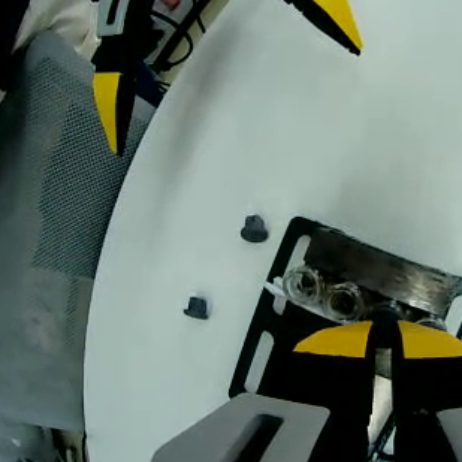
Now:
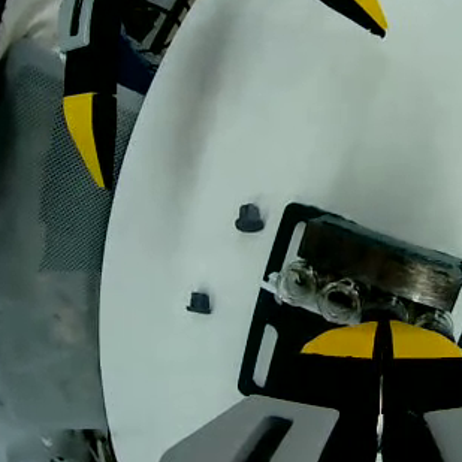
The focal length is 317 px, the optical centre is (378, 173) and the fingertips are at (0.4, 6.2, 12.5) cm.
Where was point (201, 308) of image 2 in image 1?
[198, 312]
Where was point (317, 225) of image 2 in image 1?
[325, 233]
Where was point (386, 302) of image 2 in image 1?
[386, 305]
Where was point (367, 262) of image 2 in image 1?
[368, 268]
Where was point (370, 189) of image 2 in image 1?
[367, 204]
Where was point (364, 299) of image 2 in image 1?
[364, 302]
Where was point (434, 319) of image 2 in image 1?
[431, 323]
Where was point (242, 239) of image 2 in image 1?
[246, 248]
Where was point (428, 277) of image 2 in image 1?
[424, 283]
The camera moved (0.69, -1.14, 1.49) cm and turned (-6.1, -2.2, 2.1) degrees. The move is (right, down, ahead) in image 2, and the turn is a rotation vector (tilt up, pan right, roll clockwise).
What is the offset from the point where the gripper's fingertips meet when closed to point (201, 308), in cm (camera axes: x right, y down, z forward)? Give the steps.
Match in image 1: (198, 312)
Lens distortion: too large to triangulate
Estimated depth ≈ 18.3 cm
Right of the camera ≈ -12.4 cm
Down from the camera ≈ 9.5 cm
Offset = (right, down, depth) - fingertips = (-12.4, 9.5, 18.3) - (0.4, 6.2, 12.5) = (-12.8, 3.3, 5.8) cm
Would closing now pinch that exact spot? no
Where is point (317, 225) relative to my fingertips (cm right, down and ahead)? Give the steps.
Match in image 1: (325, 233)
Lens distortion: small
With the camera's turn undone = (325, 233) rotated by (6.1, 2.2, -2.1) degrees = (340, 200)
Shift in y = 200 - 225 = -25 px
Pixels from centre = 200 - 173 = 27 px
Depth = (focal length × move down - pixels from centre × move ahead) / shift = (317 × (-1.14) - 27 × 1.49) / (-25) = (-361.38 - 40.23) / (-25) = -401.61 / (-25) = 16.1 cm
Right of the camera = (x - centre x) × depth / focal length = (317 - 378) × 16.1 / 317 = -3.1 cm
Down from the camera = (y - centre y) × depth / focal length = (225 - 173) × 16.1 / 317 = 2.6 cm
Offset = (right, down, depth) - fingertips = (-3.1, 2.6, 16.1) - (0.4, 6.2, 12.5) = (-3.5, -3.6, 3.6) cm
Would closing now pinch that exact spot? no
